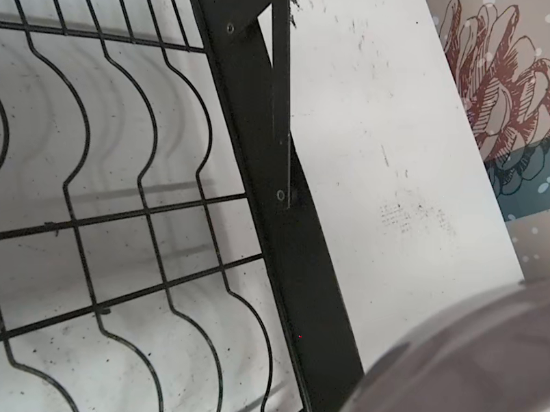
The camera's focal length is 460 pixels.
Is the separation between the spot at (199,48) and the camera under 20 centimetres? No
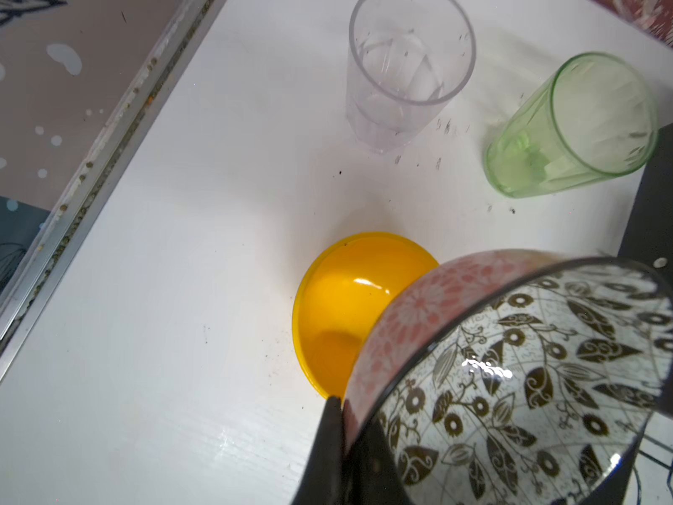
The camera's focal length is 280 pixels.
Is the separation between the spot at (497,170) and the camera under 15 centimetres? No
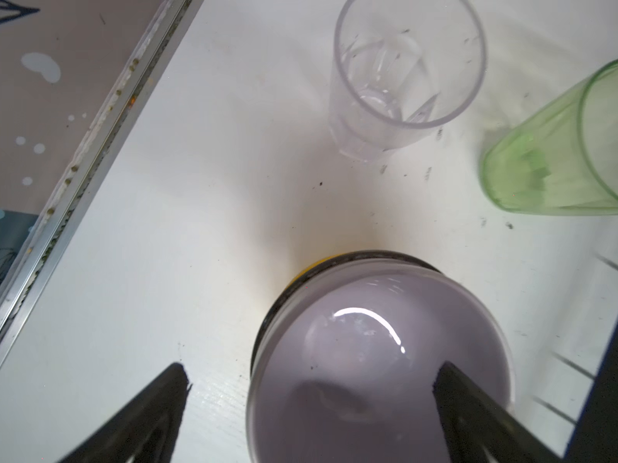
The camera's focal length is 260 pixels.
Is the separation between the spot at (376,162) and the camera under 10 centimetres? No
